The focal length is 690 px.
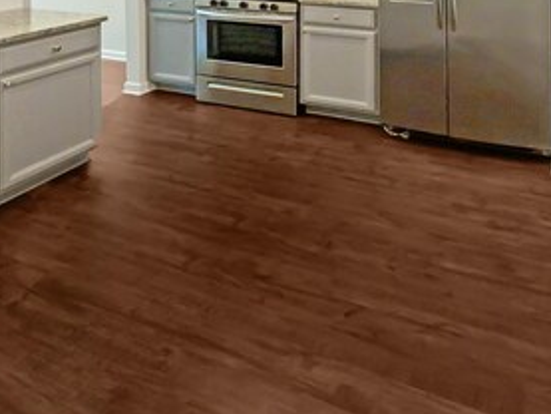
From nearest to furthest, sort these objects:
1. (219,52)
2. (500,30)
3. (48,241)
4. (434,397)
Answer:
(434,397)
(48,241)
(500,30)
(219,52)

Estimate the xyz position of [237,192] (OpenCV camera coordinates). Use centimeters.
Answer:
(-21, -9, 393)

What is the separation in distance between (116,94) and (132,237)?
10.3ft

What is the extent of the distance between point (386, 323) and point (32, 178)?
2181 mm

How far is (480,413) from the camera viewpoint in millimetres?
2142

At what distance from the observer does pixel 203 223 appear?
3518mm

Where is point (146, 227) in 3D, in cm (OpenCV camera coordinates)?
(-63, 9, 347)

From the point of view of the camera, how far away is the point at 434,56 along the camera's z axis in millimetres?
4511

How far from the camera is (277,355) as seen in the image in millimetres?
2454

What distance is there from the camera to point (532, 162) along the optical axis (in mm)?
4344

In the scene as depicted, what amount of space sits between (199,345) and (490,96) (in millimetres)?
2744

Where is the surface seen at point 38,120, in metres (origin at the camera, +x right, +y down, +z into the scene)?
(-1.26, -0.47, 3.75)

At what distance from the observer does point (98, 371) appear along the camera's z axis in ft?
7.82

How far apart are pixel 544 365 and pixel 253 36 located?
3798mm

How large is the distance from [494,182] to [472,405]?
2.10 m

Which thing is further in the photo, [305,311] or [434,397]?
[305,311]

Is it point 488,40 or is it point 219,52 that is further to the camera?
point 219,52

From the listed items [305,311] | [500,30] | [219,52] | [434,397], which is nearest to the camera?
[434,397]

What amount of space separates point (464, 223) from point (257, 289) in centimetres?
120

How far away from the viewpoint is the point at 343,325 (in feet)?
8.60

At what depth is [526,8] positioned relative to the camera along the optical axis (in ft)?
13.4

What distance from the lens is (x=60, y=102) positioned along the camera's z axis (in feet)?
12.7
